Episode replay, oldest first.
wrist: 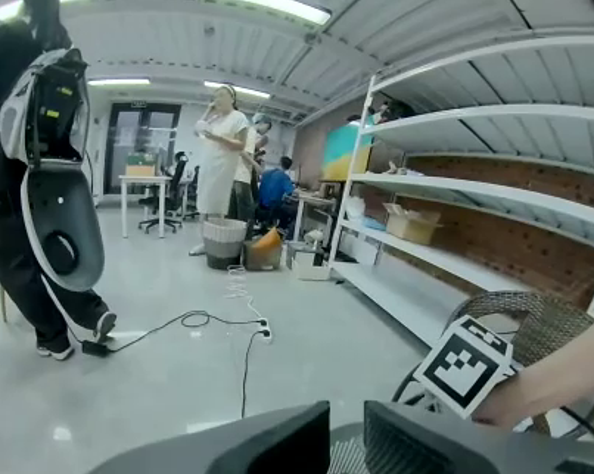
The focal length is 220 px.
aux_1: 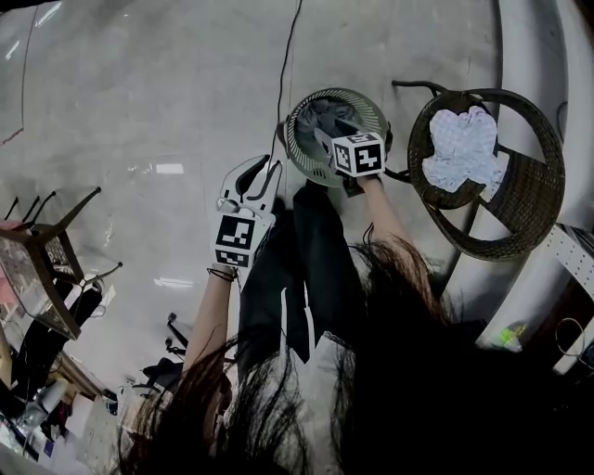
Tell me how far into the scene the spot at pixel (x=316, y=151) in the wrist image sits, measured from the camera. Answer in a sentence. The spot at pixel (x=316, y=151) in the wrist image sits about 4.69 m away.
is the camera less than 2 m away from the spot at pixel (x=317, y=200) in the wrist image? no
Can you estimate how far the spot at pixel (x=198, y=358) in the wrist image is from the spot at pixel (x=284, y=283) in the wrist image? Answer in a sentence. It comes to 1.10 m.
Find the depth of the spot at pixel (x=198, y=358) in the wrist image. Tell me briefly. Close to 0.92 m.
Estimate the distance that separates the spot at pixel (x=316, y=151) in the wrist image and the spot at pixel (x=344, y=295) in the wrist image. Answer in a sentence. I get 3.64 m.
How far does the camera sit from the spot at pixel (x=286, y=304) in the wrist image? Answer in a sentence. It's roughly 1.56 m from the lens.
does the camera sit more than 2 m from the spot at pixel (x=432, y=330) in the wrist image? no
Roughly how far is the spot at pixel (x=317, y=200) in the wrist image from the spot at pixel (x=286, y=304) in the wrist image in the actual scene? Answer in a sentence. I get 1.87 m.
